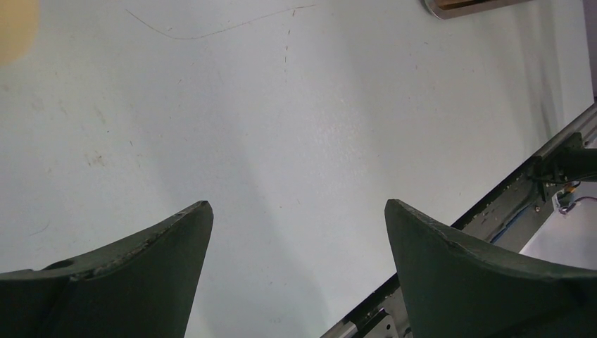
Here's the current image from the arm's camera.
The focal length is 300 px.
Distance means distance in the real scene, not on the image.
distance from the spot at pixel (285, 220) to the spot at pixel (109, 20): 205 mm
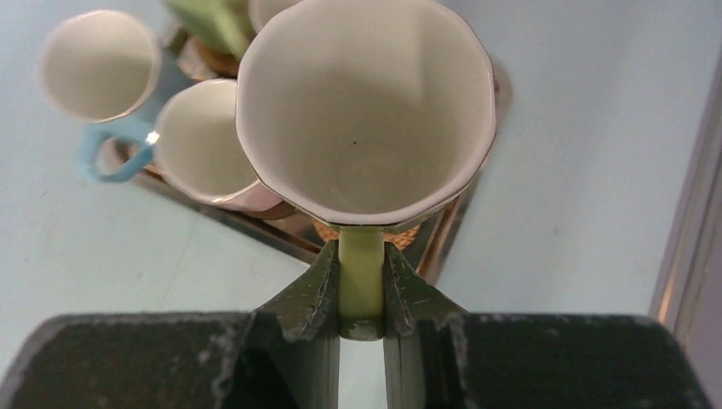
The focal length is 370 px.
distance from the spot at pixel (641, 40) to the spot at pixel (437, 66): 402 mm
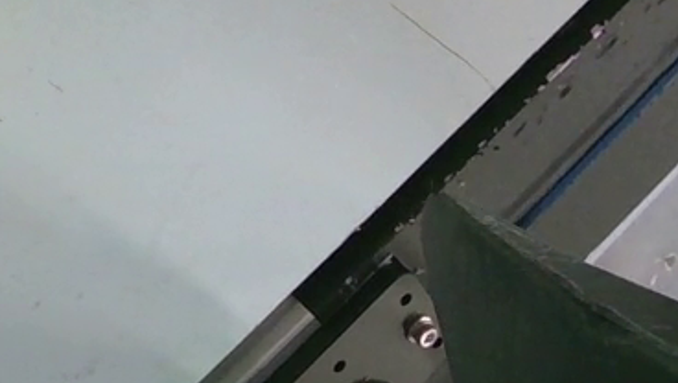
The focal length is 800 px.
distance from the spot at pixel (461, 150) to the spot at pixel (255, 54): 122 mm
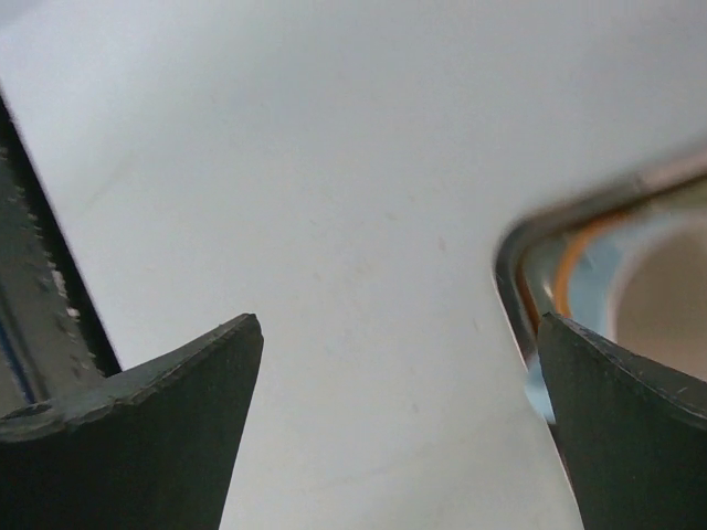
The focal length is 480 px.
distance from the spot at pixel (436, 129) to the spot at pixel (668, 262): 155 mm
